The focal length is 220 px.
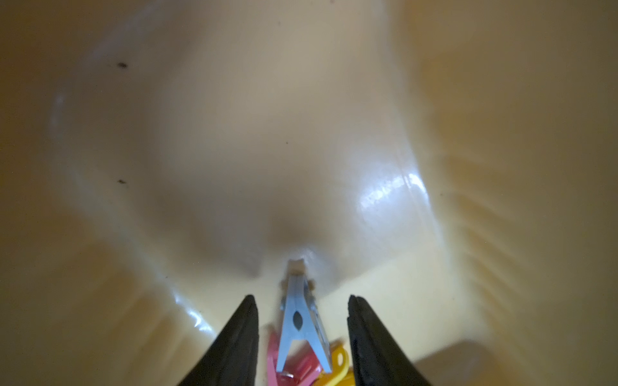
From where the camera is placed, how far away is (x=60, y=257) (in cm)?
8.1

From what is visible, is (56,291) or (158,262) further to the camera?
(158,262)

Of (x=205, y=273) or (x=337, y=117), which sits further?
(x=205, y=273)

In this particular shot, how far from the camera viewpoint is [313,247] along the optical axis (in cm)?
9.9

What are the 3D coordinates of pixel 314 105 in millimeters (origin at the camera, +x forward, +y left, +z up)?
(77, -3, 28)

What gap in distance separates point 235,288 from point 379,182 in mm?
85

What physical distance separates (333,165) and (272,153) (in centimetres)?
2.5

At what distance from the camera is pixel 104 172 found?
8.9 cm

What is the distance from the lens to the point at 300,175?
0.09 meters

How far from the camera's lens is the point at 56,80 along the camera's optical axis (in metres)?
0.08

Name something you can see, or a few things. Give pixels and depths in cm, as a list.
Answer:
- boxed yellow clothespin (338, 363): 11.9 cm
- red clothespin (294, 369): 12.3 cm
- boxed grey clothespin (298, 322): 10.5 cm

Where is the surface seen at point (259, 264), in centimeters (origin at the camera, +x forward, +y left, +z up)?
(10.4, 2.3, -3.4)

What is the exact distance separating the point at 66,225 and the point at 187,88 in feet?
0.23

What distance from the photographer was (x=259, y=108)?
0.08 meters

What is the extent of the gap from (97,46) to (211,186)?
0.186ft

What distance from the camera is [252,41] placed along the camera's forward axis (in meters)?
0.07

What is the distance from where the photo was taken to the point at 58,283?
0.08m
